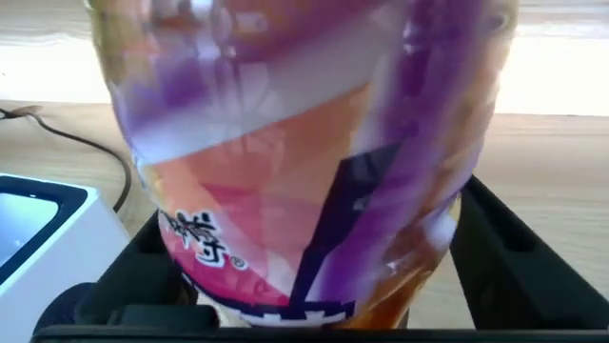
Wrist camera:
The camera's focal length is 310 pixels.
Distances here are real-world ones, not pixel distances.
the spot at pixel (x=565, y=214) to the spot at pixel (x=43, y=62) dist: 27 inches
farther of the spot at pixel (x=43, y=62) and the spot at pixel (x=565, y=214): the spot at pixel (x=43, y=62)
depth of the spot at pixel (x=574, y=88): 14 inches
measured depth of the spot at pixel (x=533, y=188): 11 inches
the spot at pixel (x=63, y=80) camera distance: 19 inches
the spot at pixel (x=598, y=132) range from camera: 13 inches
Euclidean the spot at pixel (x=63, y=80)–the spot at pixel (x=574, y=88): 28 inches
